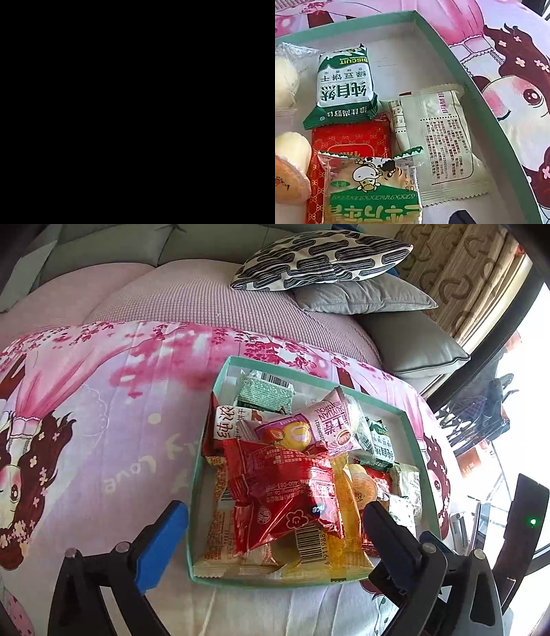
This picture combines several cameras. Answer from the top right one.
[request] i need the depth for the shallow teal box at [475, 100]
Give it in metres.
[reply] 0.182 metres.
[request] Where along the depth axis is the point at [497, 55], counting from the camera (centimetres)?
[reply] 24.9 centimetres.
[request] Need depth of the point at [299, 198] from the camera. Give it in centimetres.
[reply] 13.3 centimetres.
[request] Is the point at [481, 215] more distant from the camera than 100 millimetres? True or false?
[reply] True.
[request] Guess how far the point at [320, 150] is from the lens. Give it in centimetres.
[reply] 14.1 centimetres.
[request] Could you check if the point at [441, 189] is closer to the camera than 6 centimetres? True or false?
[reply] False.
